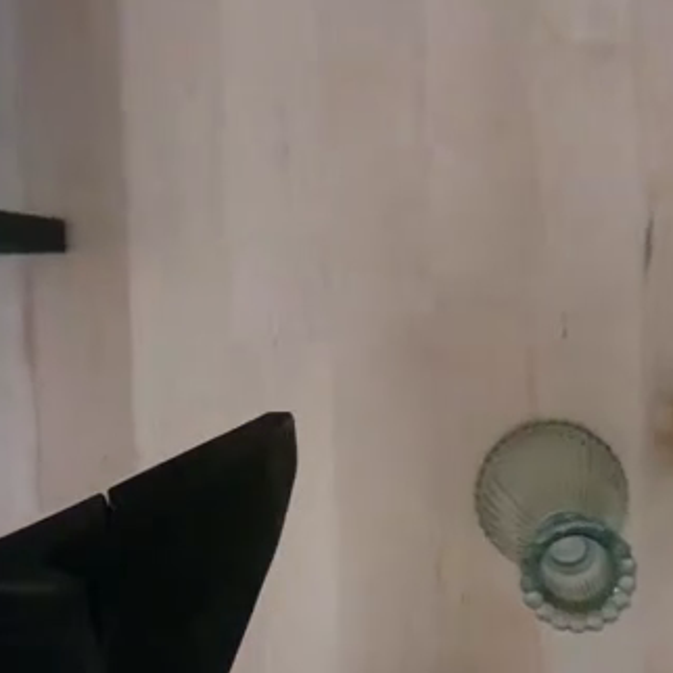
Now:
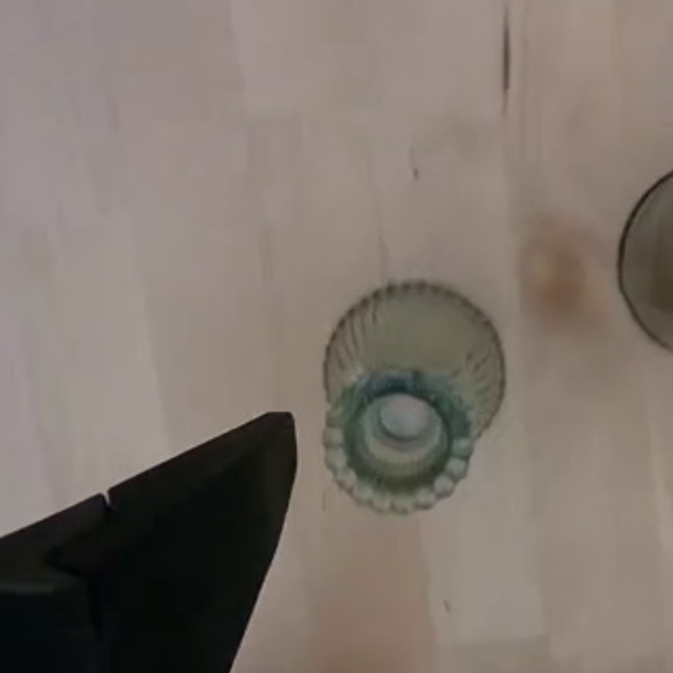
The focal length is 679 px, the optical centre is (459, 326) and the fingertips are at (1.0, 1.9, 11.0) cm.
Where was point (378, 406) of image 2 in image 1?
[557, 543]
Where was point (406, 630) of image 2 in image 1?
out of view
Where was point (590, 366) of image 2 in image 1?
out of view
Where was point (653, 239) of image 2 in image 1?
out of view
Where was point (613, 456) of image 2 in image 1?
out of view
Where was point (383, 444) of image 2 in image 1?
[560, 573]
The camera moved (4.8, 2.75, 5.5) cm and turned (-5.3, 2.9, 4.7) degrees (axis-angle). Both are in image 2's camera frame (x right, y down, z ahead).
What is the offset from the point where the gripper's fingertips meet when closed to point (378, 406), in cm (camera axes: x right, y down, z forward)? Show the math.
Match in image 1: (557, 543)
Lens distortion: small
Corrected for the turn = (557, 543) rotated by (5.3, -2.9, -4.7) degrees = (535, 467)
Parallax in x = 535 - 378 = 157 px
Pixels from centre = 535 - 459 = 76 px
Depth = (focal length * move right - pixels from centre * move ahead) / parallax = (679 * 4.8 - 76 * 5.5) / 157 = (3259.2 - 418) / 157 = 2841.2 / 157 = 18.1 cm
Right of the camera = (x - centre x) * depth / focal length = (378 - 459) * 18.1 / 679 = -2.2 cm
Down from the camera = (y - centre y) * depth / focal length = (406 - 326) * 18.1 / 679 = 2.1 cm
Offset = (right, down, depth) - fingertips = (-2.2, 2.1, 18.1) - (1.0, 1.9, 11.0) = (-3.2, 0.2, 7.1) cm
Between the fingers? no
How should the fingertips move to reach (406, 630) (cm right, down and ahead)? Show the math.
Match in image 1: out of view, so can't triangulate
Estimated depth ~ 27.3 cm
Right of the camera = (x - centre x) * depth / focal length = (406 - 459) * 27.3 / 679 = -2.1 cm
Down from the camera = (y - centre y) * depth / focal length = (630 - 326) * 27.3 / 679 = 12.2 cm
Offset = (right, down, depth) - fingertips = (-2.1, 12.2, 27.3) - (1.0, 1.9, 11.0) = (-3.1, 10.3, 16.3) cm
Between the fingers? no
